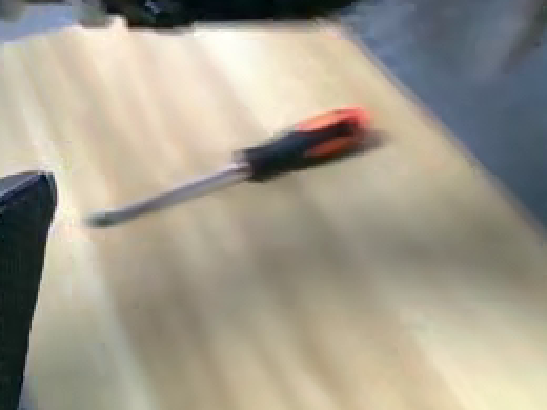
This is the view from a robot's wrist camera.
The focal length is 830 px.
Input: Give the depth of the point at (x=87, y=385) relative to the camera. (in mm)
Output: 408 mm
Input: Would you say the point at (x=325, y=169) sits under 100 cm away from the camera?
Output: yep
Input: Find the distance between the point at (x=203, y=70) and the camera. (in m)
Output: 0.60 m
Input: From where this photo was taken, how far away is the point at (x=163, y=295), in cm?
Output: 45 cm
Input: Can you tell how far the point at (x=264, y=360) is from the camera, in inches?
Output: 16 in
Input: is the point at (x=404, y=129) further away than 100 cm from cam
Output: nope
